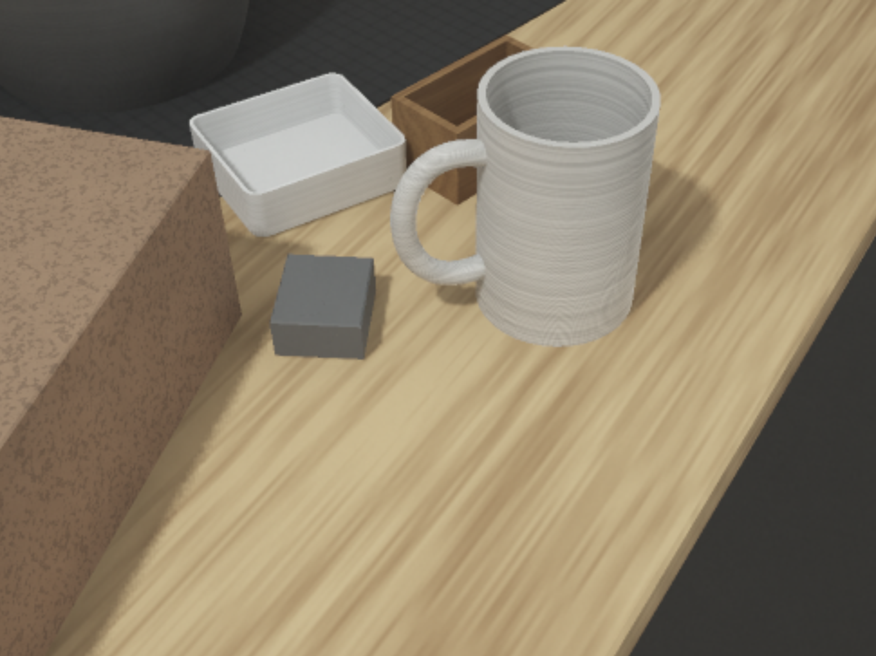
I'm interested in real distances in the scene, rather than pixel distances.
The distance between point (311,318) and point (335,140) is 147 mm.
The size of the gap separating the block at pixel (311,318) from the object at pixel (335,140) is 35 mm.
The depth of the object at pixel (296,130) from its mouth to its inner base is 21 mm.
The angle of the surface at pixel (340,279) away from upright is 90 degrees.
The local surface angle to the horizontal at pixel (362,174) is 90 degrees.
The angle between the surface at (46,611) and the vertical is 0 degrees.
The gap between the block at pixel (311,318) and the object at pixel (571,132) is 20 mm.
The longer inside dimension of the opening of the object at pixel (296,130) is 77 mm.
